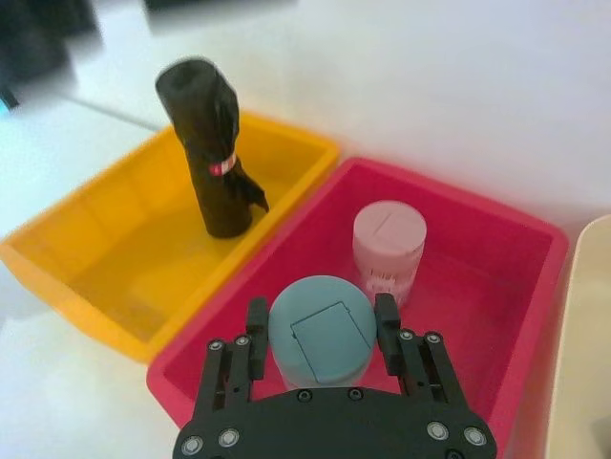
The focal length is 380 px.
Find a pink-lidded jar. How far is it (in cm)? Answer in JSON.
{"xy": [388, 239], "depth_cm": 25.3}
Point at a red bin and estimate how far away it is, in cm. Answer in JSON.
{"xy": [535, 239], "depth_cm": 27.3}
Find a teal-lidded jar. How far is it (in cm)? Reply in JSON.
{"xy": [319, 348], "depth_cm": 15.7}
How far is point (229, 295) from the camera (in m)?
0.247
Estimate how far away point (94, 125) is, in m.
0.536
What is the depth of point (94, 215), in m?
0.349
